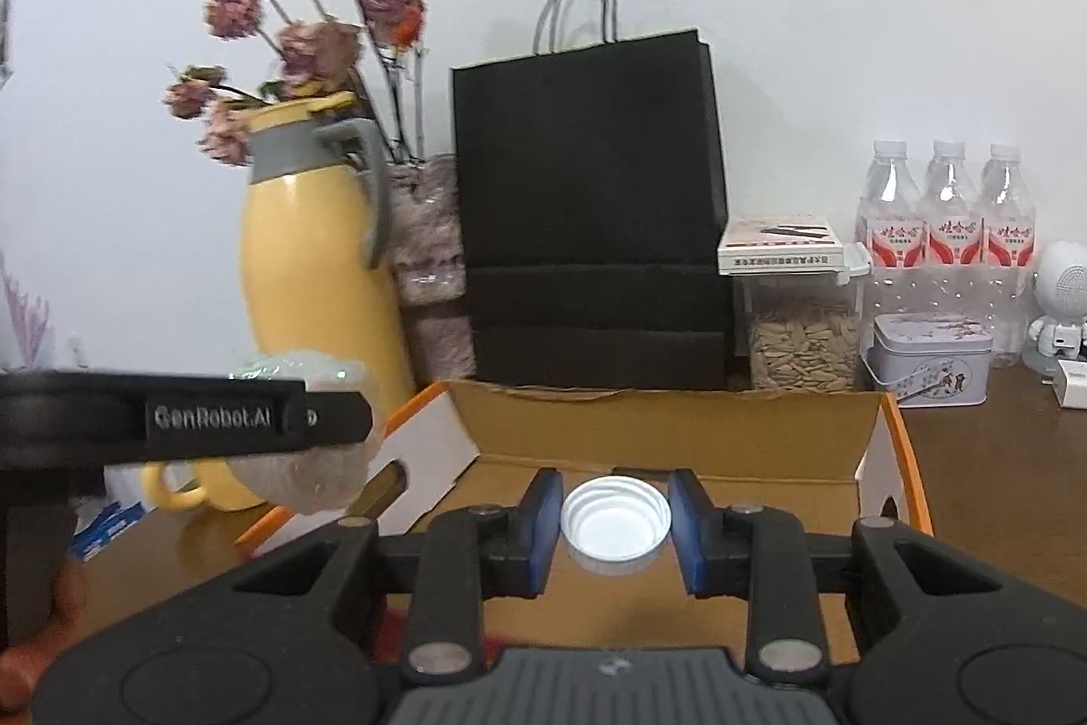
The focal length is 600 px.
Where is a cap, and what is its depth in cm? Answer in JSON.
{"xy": [617, 522], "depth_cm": 12.4}
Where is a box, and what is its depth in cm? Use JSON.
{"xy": [659, 434], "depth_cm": 41.6}
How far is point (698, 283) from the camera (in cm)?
51.9
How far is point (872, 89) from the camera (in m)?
0.524
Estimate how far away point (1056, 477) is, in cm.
34.6
